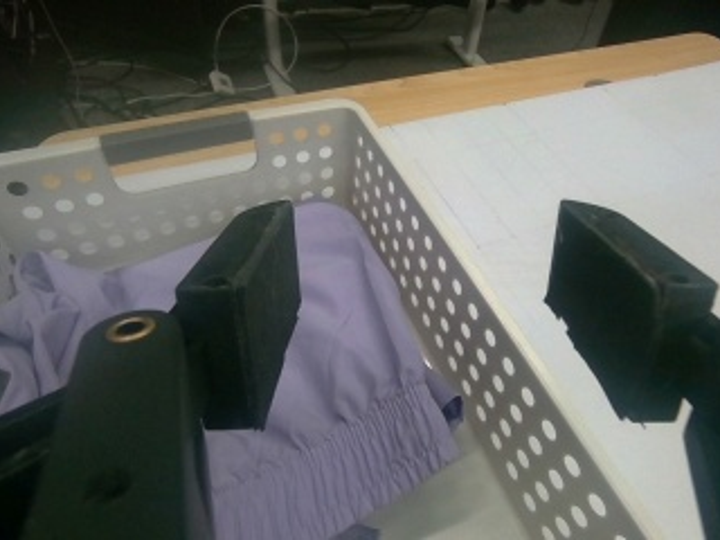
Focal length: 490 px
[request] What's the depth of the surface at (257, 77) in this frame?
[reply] About 165.0 cm.
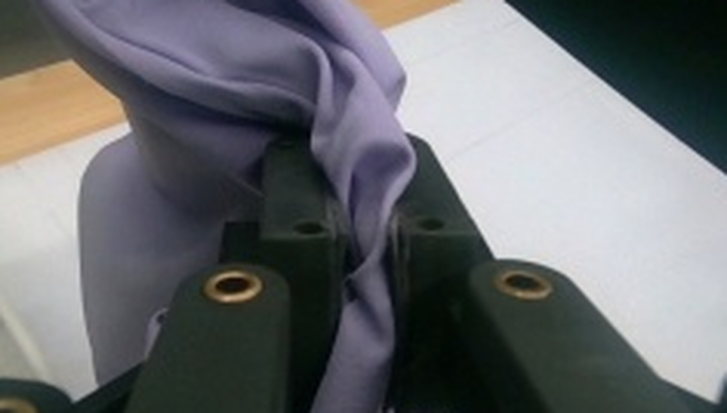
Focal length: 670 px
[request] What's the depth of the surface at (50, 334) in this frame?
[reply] About 35.6 cm.
